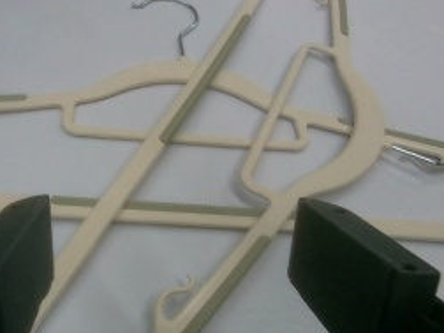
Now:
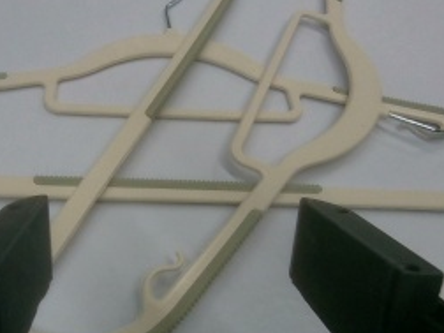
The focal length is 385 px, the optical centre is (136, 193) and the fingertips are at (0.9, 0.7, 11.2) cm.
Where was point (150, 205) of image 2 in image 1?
[163, 227]
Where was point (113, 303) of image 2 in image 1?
[126, 323]
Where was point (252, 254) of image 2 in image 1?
[260, 278]
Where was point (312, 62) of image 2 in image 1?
[319, 93]
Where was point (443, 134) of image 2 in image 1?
[443, 167]
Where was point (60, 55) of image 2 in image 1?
[78, 79]
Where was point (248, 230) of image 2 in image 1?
[257, 255]
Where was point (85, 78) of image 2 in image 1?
[101, 102]
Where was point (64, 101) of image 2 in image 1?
[81, 123]
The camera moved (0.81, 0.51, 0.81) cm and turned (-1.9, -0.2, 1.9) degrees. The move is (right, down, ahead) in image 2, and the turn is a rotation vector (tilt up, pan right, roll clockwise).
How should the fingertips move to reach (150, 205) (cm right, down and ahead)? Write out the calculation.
Same point in image 1: (163, 227)
Lens distortion: small
Corrected for the turn = (163, 227) rotated by (1.9, 0.2, -1.9) degrees = (165, 213)
Shift in x = 165 - 150 = 15 px
Pixels from centre = 165 - 136 = 29 px
Depth = (focal length * move right - pixels from centre * move ahead) / shift = (385 * 0.81 - 29 * 0.81) / 15 = (311.85 - 23.49) / 15 = 288.36 / 15 = 19.2 cm
Right of the camera = (x - centre x) * depth / focal length = (150 - 136) * 19.2 / 385 = 0.7 cm
Down from the camera = (y - centre y) * depth / focal length = (205 - 193) * 19.2 / 385 = 0.6 cm
Offset = (right, down, depth) - fingertips = (0.7, 0.6, 19.2) - (0.9, 0.7, 11.2) = (-0.2, -0.1, 8.0) cm
Between the fingers? no
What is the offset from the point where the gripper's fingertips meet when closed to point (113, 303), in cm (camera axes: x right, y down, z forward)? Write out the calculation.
Same point in image 1: (126, 323)
Lens distortion: small
Corrected for the turn = (126, 323) rotated by (1.9, 0.2, -1.9) degrees = (132, 309)
Shift in x = 132 - 113 = 19 px
Pixels from centre = 132 - 136 = -4 px
Depth = (focal length * move right - pixels from centre * move ahead) / shift = (385 * 0.81 - (-4) * 0.81) / 19 = (311.85 - (-3.24)) / 19 = 315.09 / 19 = 16.6 cm
Right of the camera = (x - centre x) * depth / focal length = (113 - 136) * 16.6 / 385 = -1.0 cm
Down from the camera = (y - centre y) * depth / focal length = (303 - 193) * 16.6 / 385 = 4.7 cm
Offset = (right, down, depth) - fingertips = (-1.0, 4.7, 16.6) - (0.9, 0.7, 11.2) = (-1.9, 4.0, 5.4) cm
Between the fingers? no
